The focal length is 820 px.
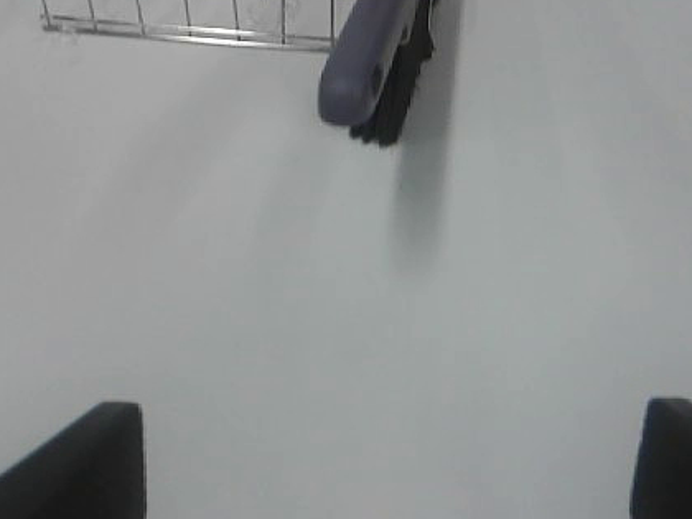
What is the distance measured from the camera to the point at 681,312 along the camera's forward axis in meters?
0.463

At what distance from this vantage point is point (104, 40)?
63.9 cm

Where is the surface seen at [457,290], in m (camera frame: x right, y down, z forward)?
(0.064, 0.018, 0.474)

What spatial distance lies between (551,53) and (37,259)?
40.1 cm

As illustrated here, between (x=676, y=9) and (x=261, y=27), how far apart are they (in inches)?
13.51

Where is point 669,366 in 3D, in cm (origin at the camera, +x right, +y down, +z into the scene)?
(17.4, 5.8, 43.8)

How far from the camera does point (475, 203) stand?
1.713 feet

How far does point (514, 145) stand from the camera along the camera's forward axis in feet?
1.839

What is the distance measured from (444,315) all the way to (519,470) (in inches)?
3.90

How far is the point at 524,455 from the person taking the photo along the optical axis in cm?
40.4

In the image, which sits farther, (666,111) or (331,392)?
(666,111)

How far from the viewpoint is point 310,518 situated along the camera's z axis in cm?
38.4

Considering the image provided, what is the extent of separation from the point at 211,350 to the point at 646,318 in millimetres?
242

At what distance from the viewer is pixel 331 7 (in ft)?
2.138

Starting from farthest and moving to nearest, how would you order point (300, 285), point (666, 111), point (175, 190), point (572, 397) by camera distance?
point (666, 111)
point (175, 190)
point (300, 285)
point (572, 397)

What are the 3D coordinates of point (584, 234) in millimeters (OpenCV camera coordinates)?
(147, -15, 503)

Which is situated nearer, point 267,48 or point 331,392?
point 331,392

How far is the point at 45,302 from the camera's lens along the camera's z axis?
1.537 feet

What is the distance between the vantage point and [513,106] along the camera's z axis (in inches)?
23.22

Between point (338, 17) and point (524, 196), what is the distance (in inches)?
9.57

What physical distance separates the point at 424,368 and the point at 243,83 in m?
0.278

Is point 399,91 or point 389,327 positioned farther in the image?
point 399,91

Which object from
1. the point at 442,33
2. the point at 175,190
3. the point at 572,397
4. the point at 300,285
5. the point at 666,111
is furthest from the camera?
the point at 442,33
